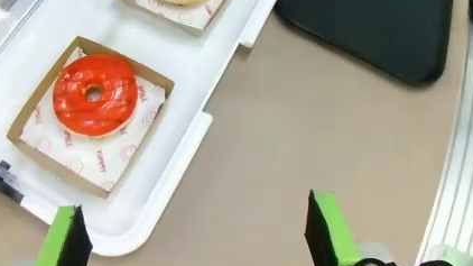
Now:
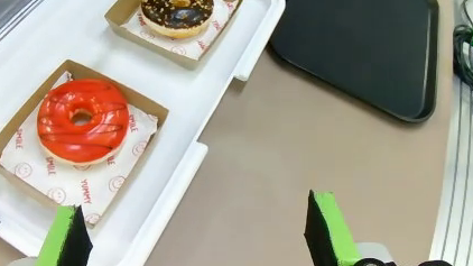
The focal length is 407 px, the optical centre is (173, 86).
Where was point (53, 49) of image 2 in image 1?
[64, 25]
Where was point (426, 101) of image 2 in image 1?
[436, 62]
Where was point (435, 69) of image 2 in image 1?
[448, 26]
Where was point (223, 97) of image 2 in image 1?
[229, 64]
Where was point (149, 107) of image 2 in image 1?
[156, 79]
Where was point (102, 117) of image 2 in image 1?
[111, 93]
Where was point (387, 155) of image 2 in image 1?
[392, 118]
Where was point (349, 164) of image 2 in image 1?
[352, 128]
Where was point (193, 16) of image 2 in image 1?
out of view
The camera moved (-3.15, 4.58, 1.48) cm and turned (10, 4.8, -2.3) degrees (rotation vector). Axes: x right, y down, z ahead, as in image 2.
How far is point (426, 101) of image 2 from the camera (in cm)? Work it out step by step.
In image 1: (436, 62)
Lens distortion: too large to triangulate
Depth ≈ 49.7 cm
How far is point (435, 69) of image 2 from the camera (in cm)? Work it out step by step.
In image 1: (448, 26)
Lens distortion: too large to triangulate
Depth ≈ 52.8 cm
